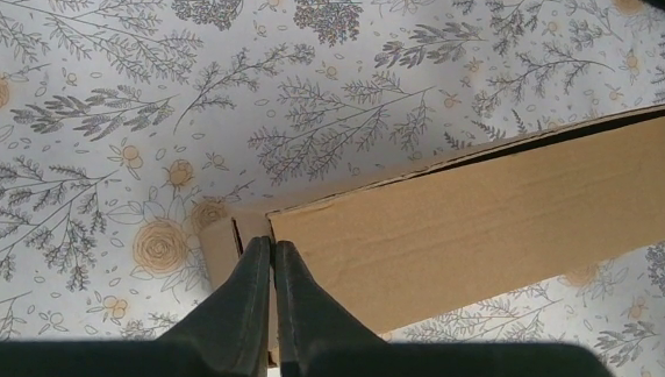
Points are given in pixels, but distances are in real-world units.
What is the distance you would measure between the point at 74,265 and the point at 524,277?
0.284 metres

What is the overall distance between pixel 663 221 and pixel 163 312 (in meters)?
0.306

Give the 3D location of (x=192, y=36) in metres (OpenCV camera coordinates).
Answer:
(-0.107, -0.115, 0.370)

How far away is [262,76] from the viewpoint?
386 millimetres

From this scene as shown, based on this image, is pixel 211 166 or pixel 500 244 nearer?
pixel 500 244

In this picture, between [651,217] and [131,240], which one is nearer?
[651,217]

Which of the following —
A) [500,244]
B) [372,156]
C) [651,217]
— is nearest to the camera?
[500,244]

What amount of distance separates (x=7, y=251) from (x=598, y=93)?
1.698 feet

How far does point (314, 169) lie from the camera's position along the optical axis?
395 millimetres

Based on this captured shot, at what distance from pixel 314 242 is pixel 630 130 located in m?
0.168

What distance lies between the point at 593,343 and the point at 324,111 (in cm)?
32.2

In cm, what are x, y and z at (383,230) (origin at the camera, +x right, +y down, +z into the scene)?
(2.0, 1.7, 21.0)

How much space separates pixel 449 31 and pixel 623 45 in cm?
19.0

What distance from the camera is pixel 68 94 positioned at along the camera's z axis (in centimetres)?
33.8

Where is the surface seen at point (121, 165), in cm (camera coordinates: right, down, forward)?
(-15.3, -1.6, 34.7)

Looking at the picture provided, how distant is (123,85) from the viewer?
1.151 feet

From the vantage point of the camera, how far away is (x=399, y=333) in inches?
16.02

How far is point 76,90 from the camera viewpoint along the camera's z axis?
34.0 cm

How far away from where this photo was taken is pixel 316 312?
0.091 metres

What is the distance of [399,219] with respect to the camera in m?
0.212

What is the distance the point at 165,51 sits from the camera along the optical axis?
0.362 m

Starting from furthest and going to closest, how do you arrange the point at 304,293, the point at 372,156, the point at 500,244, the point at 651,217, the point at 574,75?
the point at 574,75 > the point at 372,156 > the point at 651,217 > the point at 500,244 > the point at 304,293

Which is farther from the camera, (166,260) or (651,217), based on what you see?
(166,260)
